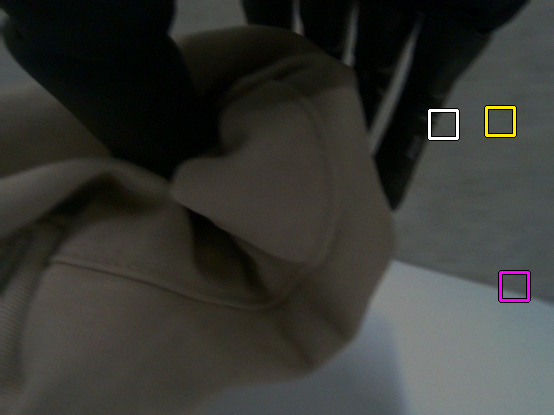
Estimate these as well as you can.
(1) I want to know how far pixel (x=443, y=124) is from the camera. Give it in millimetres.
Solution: 425 millimetres
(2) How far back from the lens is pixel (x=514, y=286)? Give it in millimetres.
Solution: 440 millimetres
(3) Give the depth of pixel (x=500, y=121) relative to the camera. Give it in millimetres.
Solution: 410 millimetres
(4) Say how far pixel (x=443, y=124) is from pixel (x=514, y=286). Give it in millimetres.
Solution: 231 millimetres
